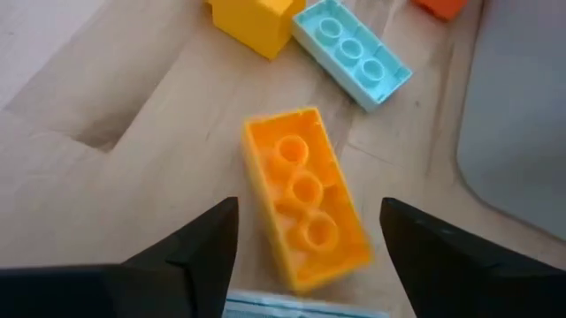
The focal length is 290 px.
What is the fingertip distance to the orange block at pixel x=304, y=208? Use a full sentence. The Euclidean distance from the gripper fingertips to the orange block at pixel x=304, y=208 is 6 mm.
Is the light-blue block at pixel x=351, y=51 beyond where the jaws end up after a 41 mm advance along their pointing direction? yes
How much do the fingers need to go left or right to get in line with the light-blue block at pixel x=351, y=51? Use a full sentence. The lateral move that lines the hand up with the light-blue block at pixel x=351, y=51 is 24 mm right.
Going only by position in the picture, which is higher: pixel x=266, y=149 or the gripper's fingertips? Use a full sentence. In the picture, pixel x=266, y=149 appears higher than the gripper's fingertips.
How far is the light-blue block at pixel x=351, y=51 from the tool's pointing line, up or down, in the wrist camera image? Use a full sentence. From the hand camera's perspective, the light-blue block at pixel x=351, y=51 is offset from the gripper centerline by 57 mm up.
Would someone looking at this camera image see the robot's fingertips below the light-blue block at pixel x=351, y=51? Yes.
